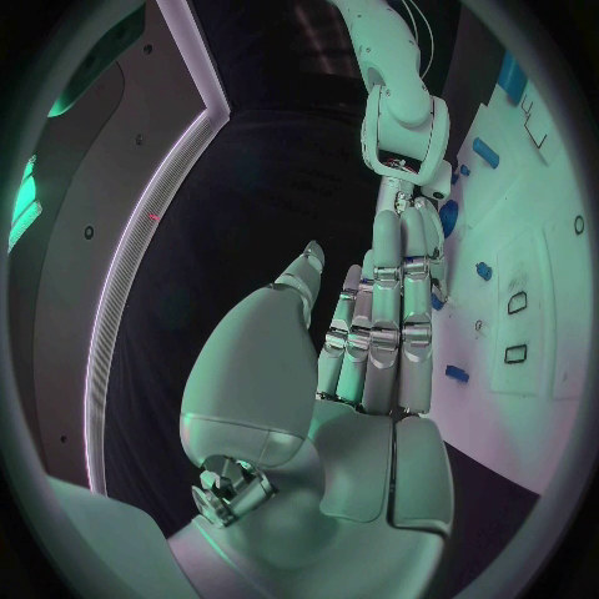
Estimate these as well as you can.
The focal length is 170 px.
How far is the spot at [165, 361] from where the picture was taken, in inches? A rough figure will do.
approx. 25 inches
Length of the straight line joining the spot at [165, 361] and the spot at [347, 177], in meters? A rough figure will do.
approx. 1.08 meters
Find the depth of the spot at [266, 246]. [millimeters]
approx. 646 millimeters
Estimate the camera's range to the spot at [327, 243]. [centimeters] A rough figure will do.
approx. 60 centimeters
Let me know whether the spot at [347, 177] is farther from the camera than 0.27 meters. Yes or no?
yes
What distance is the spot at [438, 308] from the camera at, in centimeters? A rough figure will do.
approx. 22 centimeters
